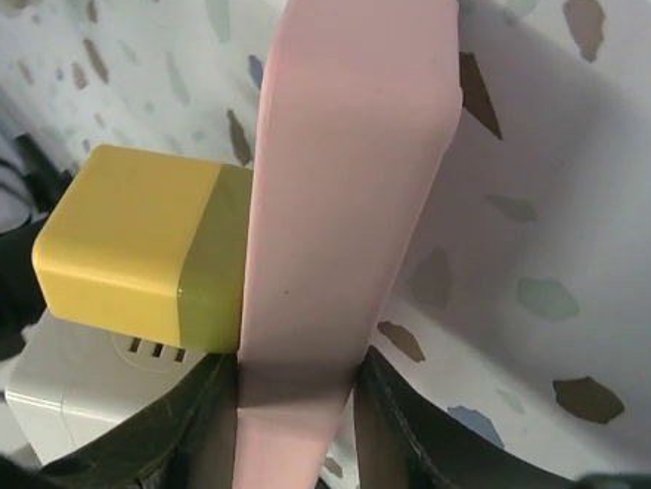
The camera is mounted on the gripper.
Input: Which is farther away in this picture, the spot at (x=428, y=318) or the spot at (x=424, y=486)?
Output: spot at (x=428, y=318)
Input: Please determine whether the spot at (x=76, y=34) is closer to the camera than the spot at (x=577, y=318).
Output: no
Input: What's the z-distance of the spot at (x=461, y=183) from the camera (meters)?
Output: 0.13
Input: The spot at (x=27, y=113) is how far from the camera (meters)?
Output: 0.41
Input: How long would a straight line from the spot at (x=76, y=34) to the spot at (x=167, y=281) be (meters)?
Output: 0.19
